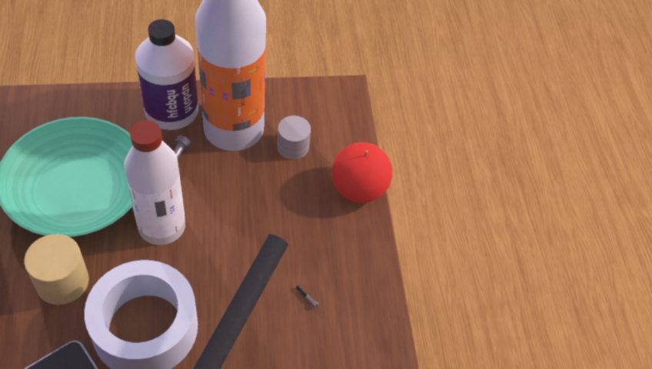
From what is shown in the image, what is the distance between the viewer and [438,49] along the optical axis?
7.246 feet

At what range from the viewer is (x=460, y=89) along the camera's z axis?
213.1 centimetres

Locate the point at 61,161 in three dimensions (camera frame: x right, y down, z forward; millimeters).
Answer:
(-316, -27, 961)

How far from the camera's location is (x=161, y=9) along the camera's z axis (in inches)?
87.17

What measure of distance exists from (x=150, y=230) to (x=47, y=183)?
0.503ft

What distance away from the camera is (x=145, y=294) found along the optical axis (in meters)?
0.87

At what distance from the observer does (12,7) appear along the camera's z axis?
2176 millimetres

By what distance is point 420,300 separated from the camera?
176.8 centimetres

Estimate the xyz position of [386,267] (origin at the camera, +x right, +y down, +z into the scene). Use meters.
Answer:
(0.069, 0.095, 0.918)

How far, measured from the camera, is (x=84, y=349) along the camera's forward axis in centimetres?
82.8

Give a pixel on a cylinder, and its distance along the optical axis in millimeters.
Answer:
(293,137), 967 millimeters

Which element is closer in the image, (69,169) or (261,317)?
(261,317)

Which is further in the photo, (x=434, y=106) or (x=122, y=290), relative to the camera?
(x=434, y=106)

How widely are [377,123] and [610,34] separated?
30.64 inches

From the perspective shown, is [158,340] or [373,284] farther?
[373,284]

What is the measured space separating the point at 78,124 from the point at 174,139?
0.12 metres

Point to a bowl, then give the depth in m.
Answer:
(67,177), 0.949 m

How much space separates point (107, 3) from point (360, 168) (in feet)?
5.00

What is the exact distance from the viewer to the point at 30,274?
819mm

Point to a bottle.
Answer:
(167, 77)
